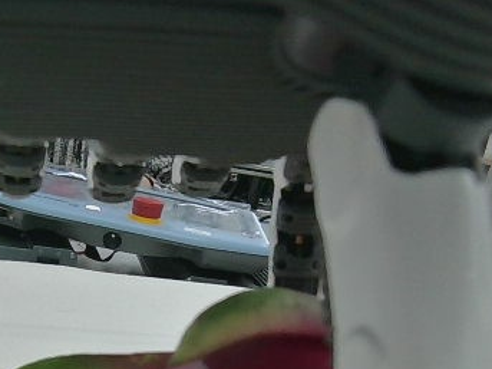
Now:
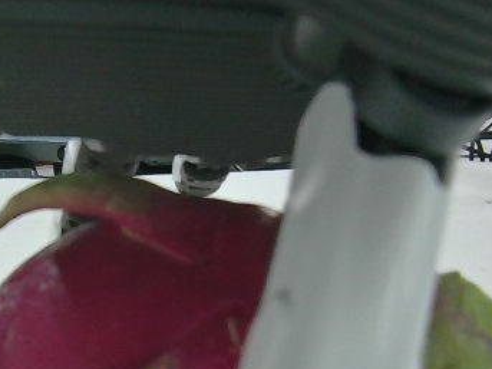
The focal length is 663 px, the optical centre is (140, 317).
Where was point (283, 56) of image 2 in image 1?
on the gripper
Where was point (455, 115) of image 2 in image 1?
on the gripper
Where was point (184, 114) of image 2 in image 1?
on the gripper
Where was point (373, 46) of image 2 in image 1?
on the gripper
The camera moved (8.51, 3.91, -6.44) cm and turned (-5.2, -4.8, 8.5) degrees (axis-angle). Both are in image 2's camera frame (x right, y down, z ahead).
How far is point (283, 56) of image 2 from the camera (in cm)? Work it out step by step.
Same point in image 1: it moves with the camera, so can't triangulate
Depth ≈ 7.6 cm
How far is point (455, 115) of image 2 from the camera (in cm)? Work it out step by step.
Same point in image 1: it moves with the camera, so can't triangulate
Depth ≈ 6.7 cm
